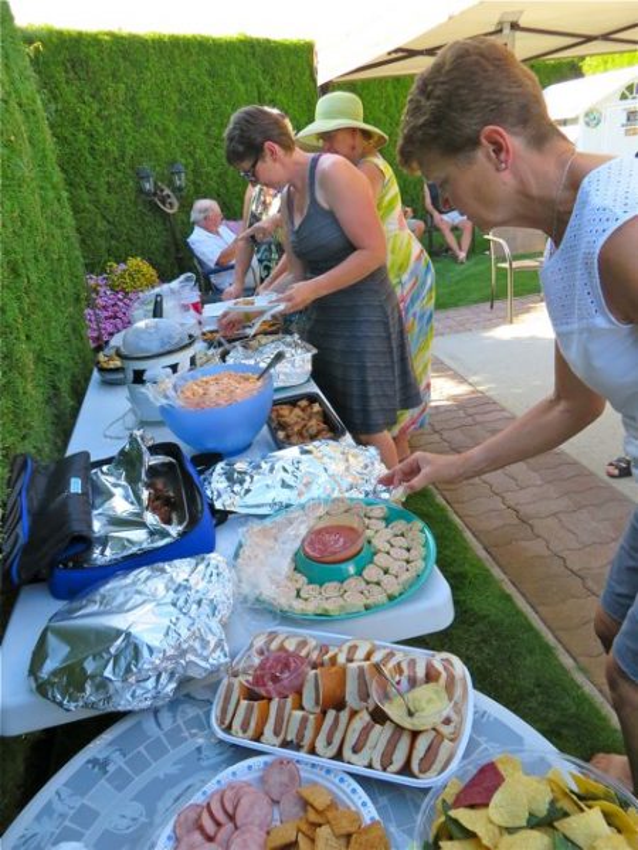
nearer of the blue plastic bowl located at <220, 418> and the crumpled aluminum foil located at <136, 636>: The crumpled aluminum foil.
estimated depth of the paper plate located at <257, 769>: 117 centimeters.
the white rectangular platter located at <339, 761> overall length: 38 centimeters.
